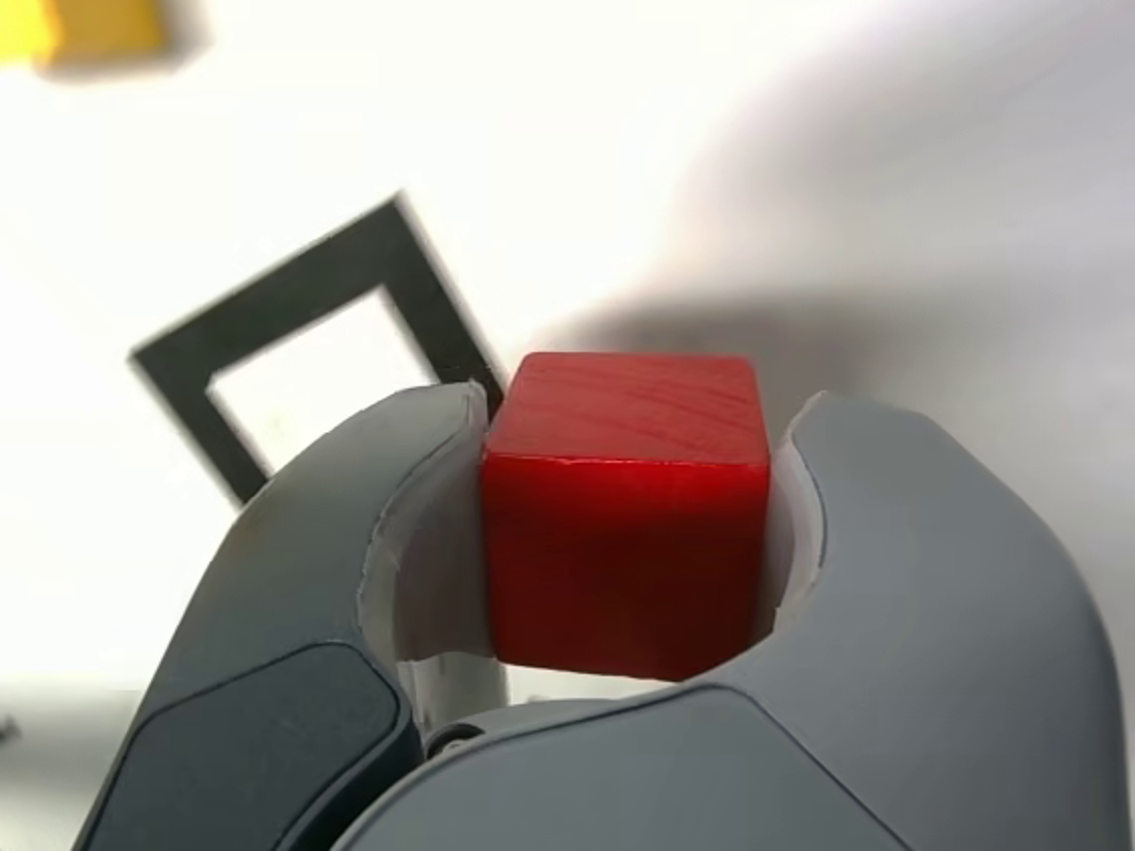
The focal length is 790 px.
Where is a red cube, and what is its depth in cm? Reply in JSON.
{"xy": [628, 512], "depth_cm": 11.0}
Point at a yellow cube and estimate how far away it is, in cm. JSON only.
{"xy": [19, 25], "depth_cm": 14.9}
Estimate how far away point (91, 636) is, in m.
0.288
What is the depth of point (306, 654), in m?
0.075
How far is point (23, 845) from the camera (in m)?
0.367
